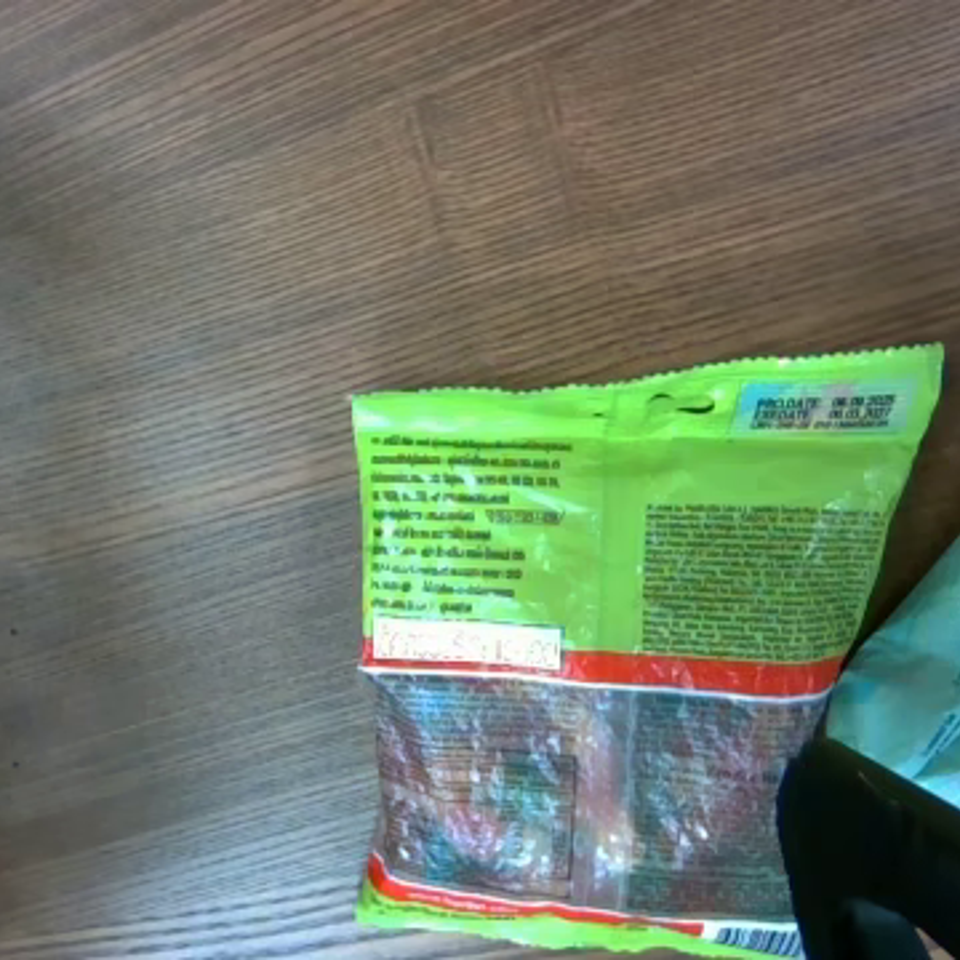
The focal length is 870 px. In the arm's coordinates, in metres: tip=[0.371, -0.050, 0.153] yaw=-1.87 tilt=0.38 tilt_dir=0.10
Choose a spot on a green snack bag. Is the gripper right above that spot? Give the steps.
Green snack bag: at (628, 529)
Going straight down, the gripper lands at: (429, 560)
Error right in the picture: about 0.050 m
Error up in the picture: about 0.010 m
Picture right, in the arm's axes = (cos(yaw), sin(yaw)) = (cos(-1.87), sin(-1.87)) = (-0.295, -0.956)
Picture up, in the arm's axes = (-sin(yaw), cos(yaw)) = (0.956, -0.295)
Move = error right * picture right + error up * picture up = 0.050 * (-0.295, -0.956) + 0.010 * (0.956, -0.295) = (-0.005, -0.051) m
Target = tip + move = (0.371, -0.050) + (-0.005, -0.051) = (0.366, -0.101) m
Length of the move = sqrt((-0.005)^2 + (-0.051)^2) = 0.051 m
Lined up (within 0.02 m)? 0.051 >= 0.02, so no
